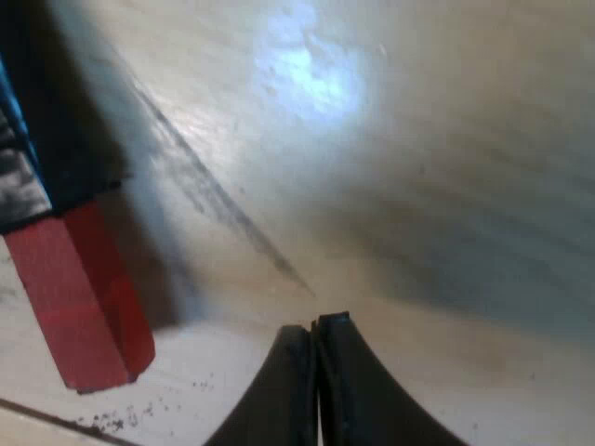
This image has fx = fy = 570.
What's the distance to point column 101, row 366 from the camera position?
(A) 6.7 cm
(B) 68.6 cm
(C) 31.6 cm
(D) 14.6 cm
D

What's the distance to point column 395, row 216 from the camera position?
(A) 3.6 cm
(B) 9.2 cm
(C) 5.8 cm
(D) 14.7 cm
D

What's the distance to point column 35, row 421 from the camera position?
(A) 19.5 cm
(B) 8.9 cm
A

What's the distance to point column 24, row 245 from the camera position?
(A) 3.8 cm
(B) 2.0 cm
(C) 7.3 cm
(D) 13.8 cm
D

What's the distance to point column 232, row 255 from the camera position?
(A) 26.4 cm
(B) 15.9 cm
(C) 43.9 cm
B

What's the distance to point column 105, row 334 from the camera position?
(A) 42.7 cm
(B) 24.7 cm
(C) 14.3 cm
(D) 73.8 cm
C

